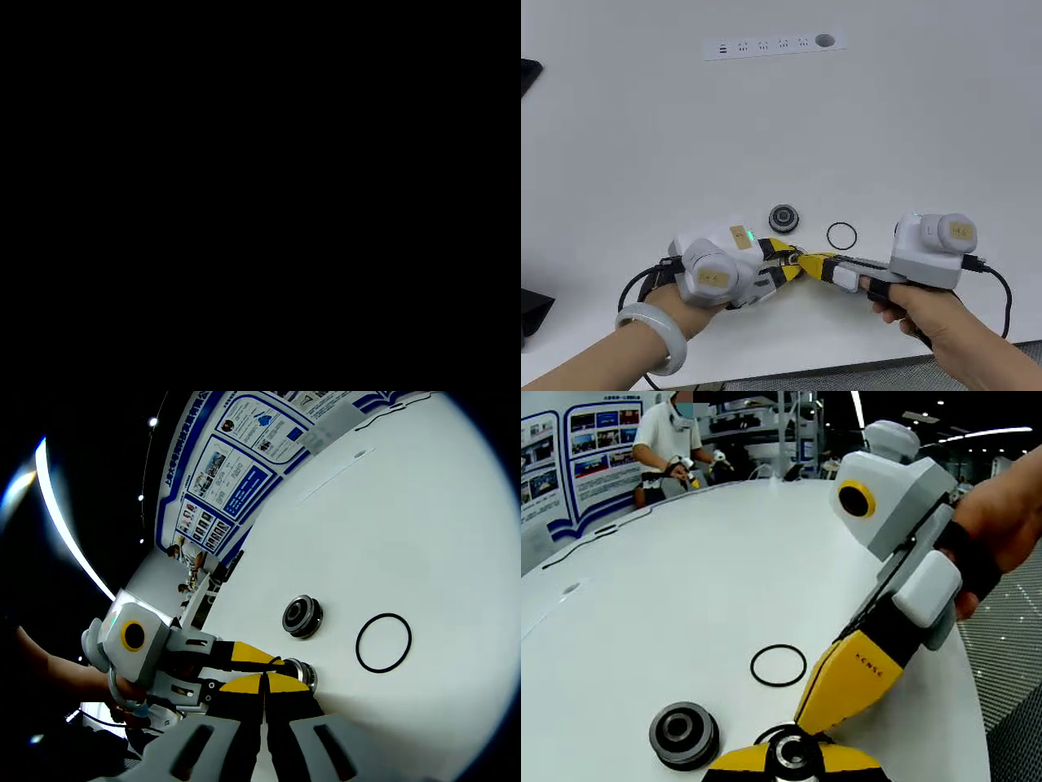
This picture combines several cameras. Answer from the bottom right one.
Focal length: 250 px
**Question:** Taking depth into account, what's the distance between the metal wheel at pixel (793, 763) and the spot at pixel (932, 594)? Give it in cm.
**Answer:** 10.2 cm

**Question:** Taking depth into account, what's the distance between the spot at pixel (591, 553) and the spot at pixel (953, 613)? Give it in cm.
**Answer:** 75.4 cm

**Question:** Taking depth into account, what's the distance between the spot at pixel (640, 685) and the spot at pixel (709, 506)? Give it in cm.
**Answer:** 74.8 cm

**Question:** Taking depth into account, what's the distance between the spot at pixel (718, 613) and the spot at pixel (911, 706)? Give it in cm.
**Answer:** 19.9 cm

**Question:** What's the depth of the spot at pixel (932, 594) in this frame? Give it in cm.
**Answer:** 8.9 cm

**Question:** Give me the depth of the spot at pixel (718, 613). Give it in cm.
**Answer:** 25.4 cm

